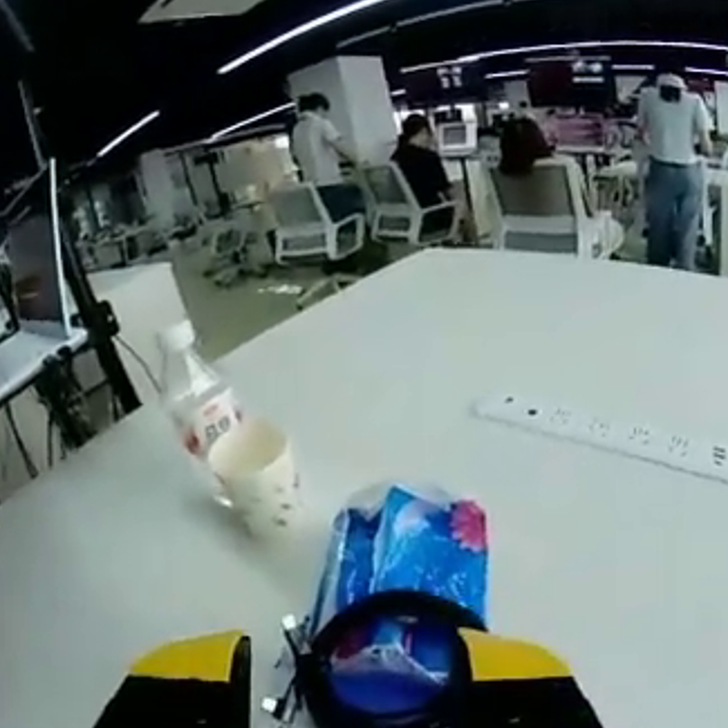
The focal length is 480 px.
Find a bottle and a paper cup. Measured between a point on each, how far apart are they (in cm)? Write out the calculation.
Bottle: pixel (202, 404), depth ≈ 37.0 cm
Paper cup: pixel (272, 496), depth ≈ 34.7 cm
Offset in the image plane ≈ 9.1 cm
Depth offset = 37.0 - 34.7 = 2.3 cm
Straight-line distance = √(offset in the image plane² + depth offset²) = √(9.1² + 2.3²) = 9.4 cm
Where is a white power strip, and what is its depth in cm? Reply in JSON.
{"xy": [679, 451], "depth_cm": 34.1}
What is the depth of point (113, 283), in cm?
190.8
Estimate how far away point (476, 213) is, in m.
3.375
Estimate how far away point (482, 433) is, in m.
0.437
